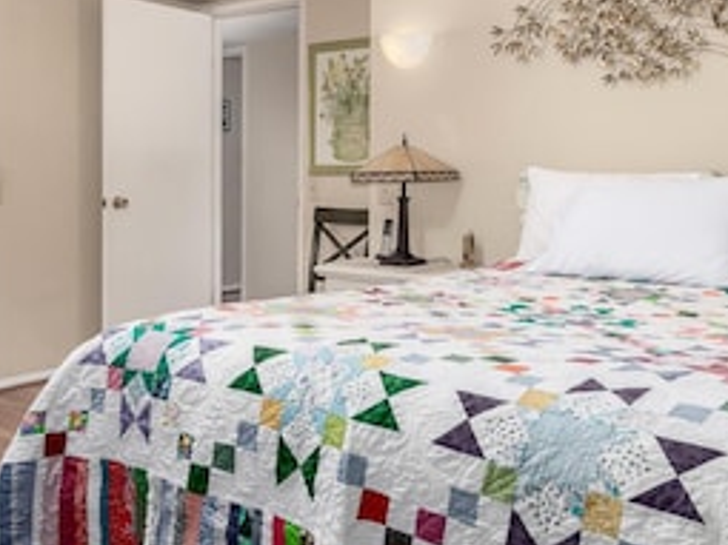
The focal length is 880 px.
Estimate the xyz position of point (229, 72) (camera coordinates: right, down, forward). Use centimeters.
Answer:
(-110, -165, 709)

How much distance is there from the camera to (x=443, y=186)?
3.89m

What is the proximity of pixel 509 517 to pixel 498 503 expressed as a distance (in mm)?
24

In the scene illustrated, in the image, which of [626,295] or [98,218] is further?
[98,218]

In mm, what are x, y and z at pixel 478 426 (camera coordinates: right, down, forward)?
(169, 221, 1319)

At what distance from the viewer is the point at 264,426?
154cm

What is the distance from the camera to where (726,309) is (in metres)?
2.16

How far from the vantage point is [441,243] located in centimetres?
392

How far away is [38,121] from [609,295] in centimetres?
314

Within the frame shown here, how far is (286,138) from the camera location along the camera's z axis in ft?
21.5

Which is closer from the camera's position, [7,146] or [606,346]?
[606,346]

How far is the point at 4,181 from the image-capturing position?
4.27m

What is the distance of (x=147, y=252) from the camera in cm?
479

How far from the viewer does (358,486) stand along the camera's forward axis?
4.59ft

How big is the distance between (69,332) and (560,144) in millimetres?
2711

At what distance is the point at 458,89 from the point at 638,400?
2.67 meters

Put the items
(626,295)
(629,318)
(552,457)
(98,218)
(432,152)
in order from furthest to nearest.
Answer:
(98,218) > (432,152) > (626,295) > (629,318) > (552,457)

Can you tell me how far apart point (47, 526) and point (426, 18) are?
273cm

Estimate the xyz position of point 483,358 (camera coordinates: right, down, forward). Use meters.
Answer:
(0.21, 0.14, 1.52)

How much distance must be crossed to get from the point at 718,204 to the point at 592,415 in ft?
5.28

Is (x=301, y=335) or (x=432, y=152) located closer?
(x=301, y=335)

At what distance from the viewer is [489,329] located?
1.82m

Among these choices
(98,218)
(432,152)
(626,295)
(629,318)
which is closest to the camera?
(629,318)
